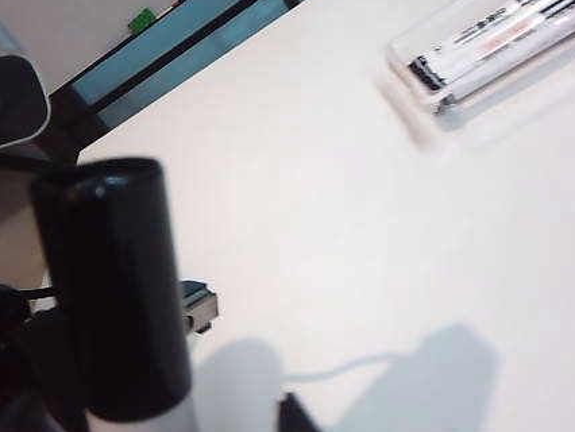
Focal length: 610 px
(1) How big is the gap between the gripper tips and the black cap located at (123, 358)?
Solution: 24 mm
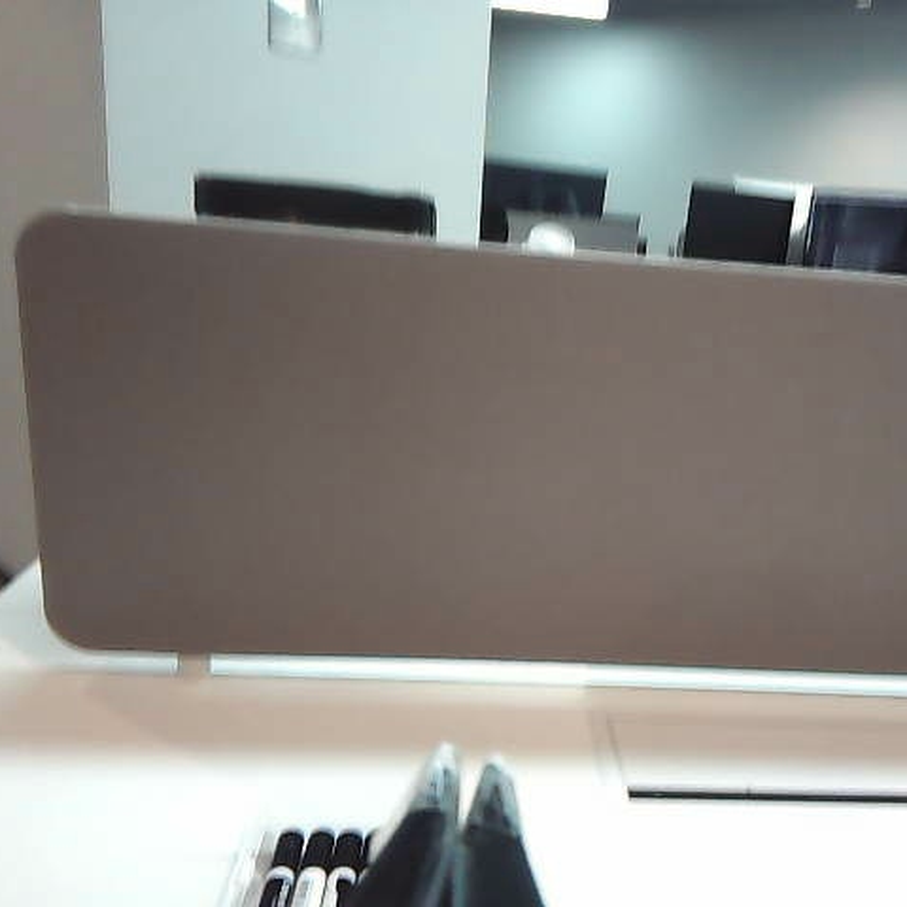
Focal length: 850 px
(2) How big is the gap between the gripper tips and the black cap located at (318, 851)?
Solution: 435 mm
